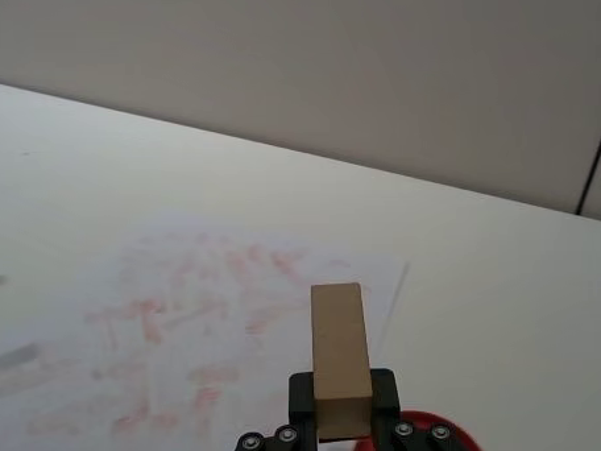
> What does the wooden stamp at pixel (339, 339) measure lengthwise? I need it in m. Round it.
0.05
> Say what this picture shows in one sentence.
The picture shows a gripper with a tan block over a white table, with red-marked paper and part of a red object below.
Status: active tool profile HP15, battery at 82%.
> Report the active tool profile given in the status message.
The active tool profile is HP15.
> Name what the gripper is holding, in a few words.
A tan rectangular block.
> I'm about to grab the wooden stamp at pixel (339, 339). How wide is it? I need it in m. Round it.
0.02
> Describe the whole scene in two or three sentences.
A black gripper holds a tan rectangular block above a white table. White paper covered with faded reddish marks lies on the table, and part of a round red object shows behind the gripper. A plain light-coloured wall or panel runs along the far edge of the table.
